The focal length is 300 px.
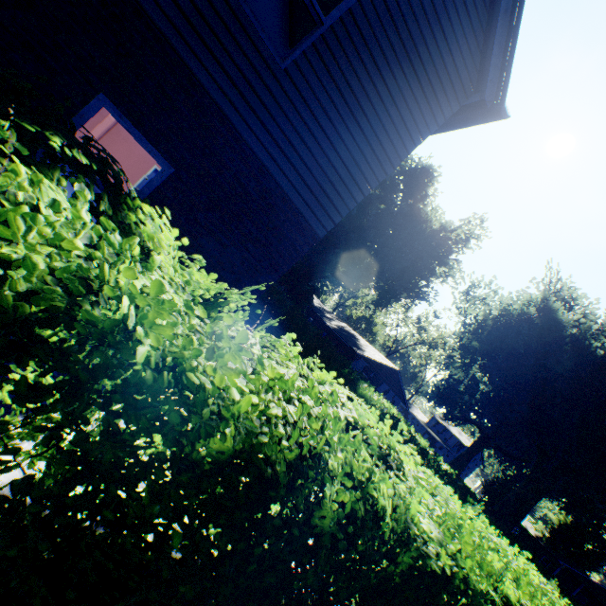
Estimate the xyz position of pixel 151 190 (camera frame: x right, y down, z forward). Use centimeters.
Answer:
(-195, -145, 390)

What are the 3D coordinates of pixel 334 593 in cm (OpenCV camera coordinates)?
(24, 223, 233)

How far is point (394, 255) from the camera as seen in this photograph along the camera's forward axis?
1505 inches

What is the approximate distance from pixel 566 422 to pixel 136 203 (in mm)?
32406

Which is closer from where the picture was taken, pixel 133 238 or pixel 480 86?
pixel 133 238

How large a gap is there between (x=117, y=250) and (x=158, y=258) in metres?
0.17

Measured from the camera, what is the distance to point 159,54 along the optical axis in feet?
11.5

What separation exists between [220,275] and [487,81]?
4.95m

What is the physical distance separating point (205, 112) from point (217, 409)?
387 centimetres

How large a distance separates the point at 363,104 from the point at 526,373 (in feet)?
83.7

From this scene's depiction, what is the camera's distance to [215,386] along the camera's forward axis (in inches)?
49.8

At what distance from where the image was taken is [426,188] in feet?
114

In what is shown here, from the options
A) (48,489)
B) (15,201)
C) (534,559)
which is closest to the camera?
(48,489)

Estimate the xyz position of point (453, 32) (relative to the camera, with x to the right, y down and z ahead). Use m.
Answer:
(2.25, -4.05, 4.54)

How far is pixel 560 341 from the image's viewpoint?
2188 centimetres

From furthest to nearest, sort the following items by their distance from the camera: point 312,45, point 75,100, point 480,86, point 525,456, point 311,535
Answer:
1. point 525,456
2. point 480,86
3. point 312,45
4. point 75,100
5. point 311,535

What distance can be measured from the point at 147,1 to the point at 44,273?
3979mm

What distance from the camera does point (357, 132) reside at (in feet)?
14.9

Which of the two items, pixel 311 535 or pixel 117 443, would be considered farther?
pixel 311 535

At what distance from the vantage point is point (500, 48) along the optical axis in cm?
443

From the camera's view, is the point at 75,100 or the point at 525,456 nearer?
the point at 75,100

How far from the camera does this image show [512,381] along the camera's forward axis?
22.8 meters

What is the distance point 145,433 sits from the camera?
1226mm
